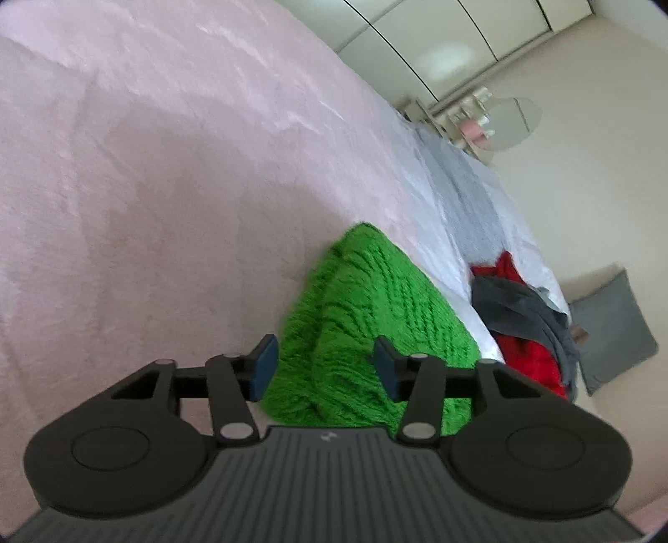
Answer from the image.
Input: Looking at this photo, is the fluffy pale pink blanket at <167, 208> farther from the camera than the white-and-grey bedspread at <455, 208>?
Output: Nope.
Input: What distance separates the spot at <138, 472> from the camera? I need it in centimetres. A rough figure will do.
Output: 4
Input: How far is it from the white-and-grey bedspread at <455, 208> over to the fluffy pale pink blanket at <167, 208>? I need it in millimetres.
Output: 887
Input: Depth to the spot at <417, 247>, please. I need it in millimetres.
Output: 521
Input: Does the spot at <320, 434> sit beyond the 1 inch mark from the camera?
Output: Yep.
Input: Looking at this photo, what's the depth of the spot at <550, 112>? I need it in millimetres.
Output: 1327
